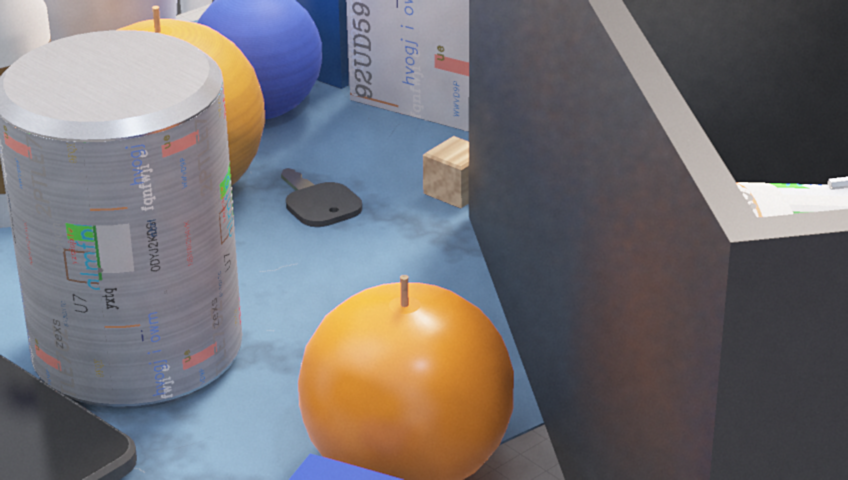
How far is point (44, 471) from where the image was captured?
1.928 ft

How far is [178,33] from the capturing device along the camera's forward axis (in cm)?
71.6

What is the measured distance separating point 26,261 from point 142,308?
1.66 inches

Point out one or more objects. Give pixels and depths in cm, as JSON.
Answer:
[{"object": "cube", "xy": [448, 172], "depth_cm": 73.4}, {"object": "can", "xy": [122, 216], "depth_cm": 58.6}]

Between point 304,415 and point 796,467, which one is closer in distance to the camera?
point 796,467

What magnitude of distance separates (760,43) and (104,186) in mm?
267

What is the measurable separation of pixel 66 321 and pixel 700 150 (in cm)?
26.1

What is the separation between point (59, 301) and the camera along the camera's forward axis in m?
0.607

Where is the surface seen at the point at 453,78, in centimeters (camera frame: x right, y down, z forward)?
(1.2, -6.8, 78.5)

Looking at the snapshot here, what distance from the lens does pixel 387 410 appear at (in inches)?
21.70

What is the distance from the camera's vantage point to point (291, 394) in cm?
63.5

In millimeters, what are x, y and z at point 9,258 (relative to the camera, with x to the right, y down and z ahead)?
(-159, 7, 712)

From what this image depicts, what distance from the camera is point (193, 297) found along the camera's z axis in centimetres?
61.3

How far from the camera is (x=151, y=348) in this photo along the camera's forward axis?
613 mm

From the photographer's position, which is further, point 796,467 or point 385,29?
point 385,29

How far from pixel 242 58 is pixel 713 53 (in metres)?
0.182

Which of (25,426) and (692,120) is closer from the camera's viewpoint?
(692,120)

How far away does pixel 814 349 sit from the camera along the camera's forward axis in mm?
412
